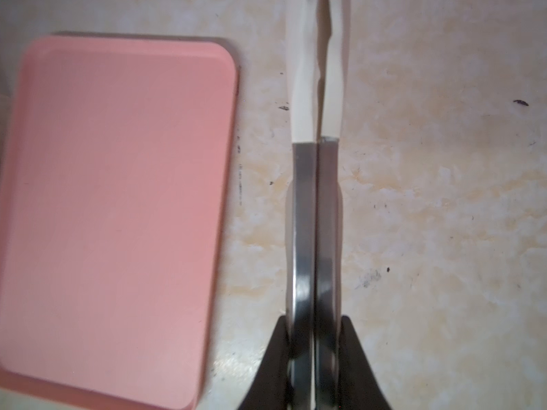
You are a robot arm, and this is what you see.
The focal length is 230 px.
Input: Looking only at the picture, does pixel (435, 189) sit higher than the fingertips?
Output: yes
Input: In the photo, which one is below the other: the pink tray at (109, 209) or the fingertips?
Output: the fingertips
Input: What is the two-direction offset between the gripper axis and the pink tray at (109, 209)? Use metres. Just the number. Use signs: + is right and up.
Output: -0.222, -0.039
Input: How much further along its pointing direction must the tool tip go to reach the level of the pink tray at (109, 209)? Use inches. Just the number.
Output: 6.7
